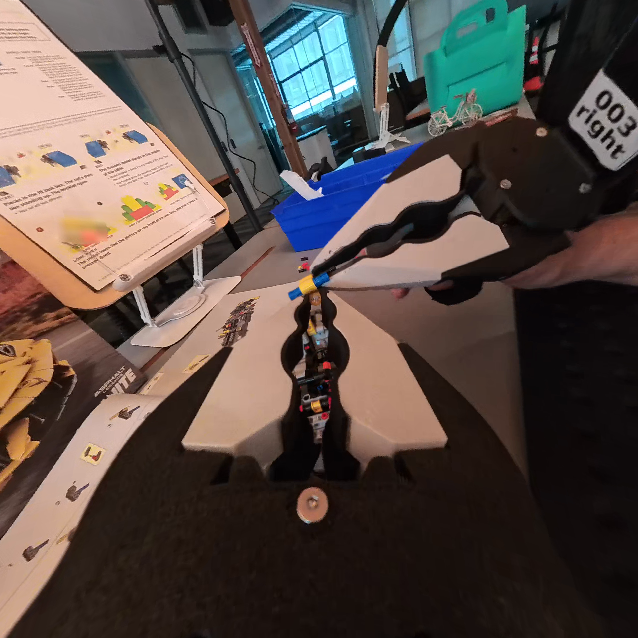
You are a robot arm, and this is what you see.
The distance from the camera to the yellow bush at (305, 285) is 14.8cm.
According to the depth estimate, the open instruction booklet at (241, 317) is 45.6cm from the camera.
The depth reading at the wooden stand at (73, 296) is 36.3cm.
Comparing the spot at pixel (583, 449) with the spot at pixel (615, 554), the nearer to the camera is the spot at pixel (615, 554).
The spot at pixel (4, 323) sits 28.9cm from the camera.
